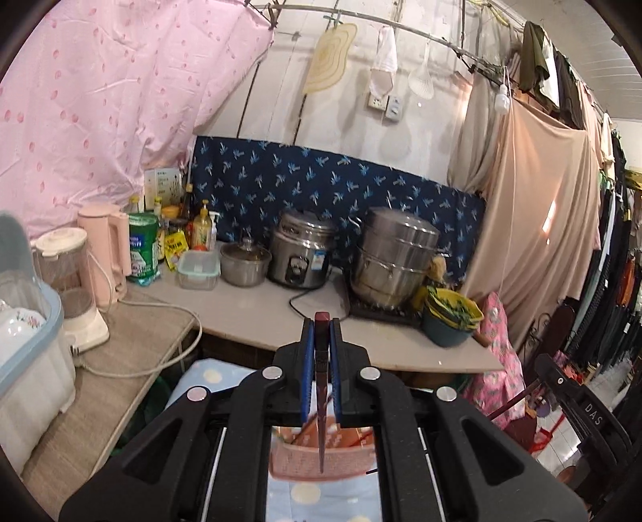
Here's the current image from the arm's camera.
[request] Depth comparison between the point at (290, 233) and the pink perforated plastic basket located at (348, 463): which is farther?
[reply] The point at (290, 233).
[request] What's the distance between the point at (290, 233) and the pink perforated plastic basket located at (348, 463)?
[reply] My estimate is 712 millimetres.
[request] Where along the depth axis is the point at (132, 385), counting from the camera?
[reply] Its depth is about 311 millimetres.
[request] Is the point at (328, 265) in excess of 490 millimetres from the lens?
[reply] yes
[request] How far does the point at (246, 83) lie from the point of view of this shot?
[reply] Looks like 964 millimetres.
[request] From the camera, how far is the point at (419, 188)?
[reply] It's roughly 1046 millimetres from the lens.
